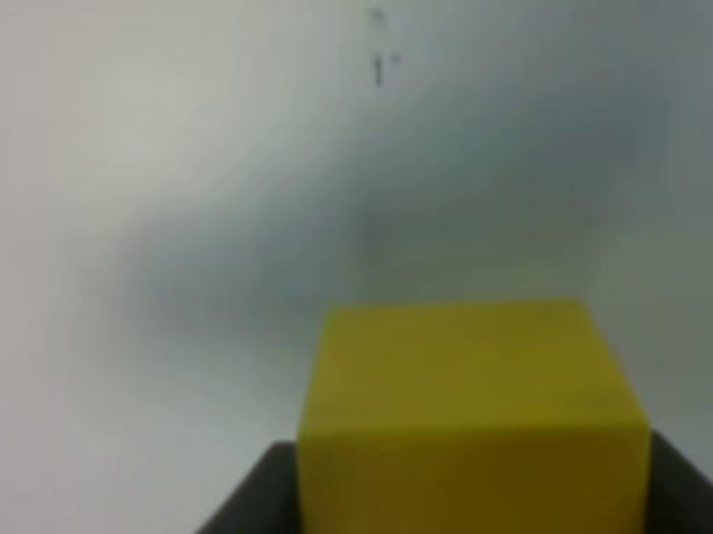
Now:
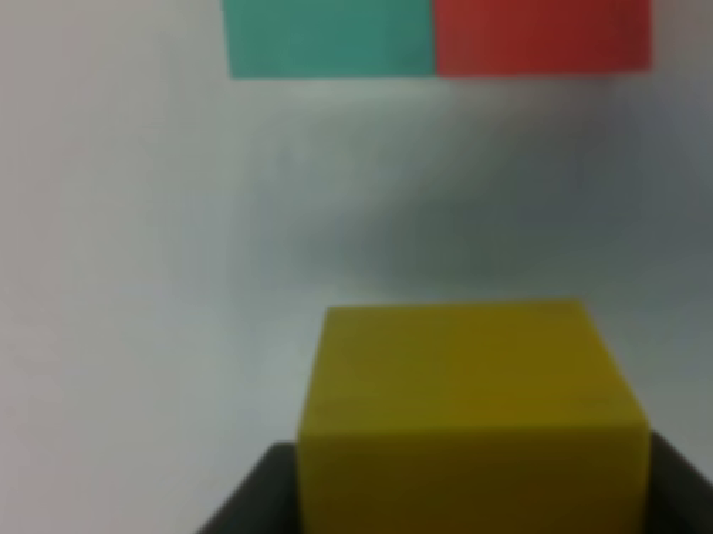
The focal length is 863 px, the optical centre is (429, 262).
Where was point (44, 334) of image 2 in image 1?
out of view
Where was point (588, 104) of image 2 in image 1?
out of view
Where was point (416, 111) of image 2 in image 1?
out of view
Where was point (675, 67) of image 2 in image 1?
out of view
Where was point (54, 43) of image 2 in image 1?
out of view
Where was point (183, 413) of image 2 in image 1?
out of view
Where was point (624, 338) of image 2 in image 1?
out of view
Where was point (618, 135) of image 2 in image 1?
out of view
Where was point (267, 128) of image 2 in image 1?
out of view
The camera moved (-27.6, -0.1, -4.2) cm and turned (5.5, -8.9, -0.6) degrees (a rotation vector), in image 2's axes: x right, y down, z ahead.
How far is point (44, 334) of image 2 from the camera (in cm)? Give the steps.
In image 1: out of view, so can't triangulate
Estimated depth ≈ 22.1 cm
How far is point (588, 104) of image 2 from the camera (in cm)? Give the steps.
In image 1: out of view, so can't triangulate
Estimated depth ≈ 20.5 cm
